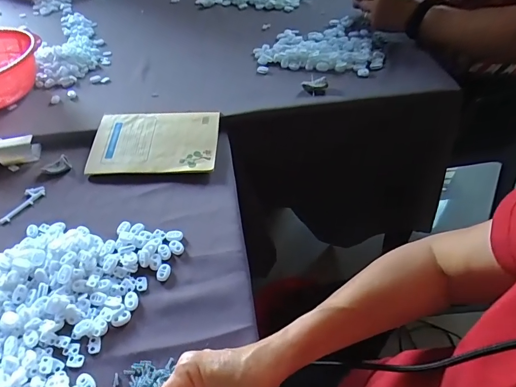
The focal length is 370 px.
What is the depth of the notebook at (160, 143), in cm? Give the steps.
Endpoints: (91, 145), (218, 141)
Physical size ≈ 20.7 cm
Apparent size = √((218 − 91)² + (145 − 141)²) = 127 px
Depth = focal length × physical size ÷ apparent size = 370 × 20.7 ÷ 127 = 60.3 cm
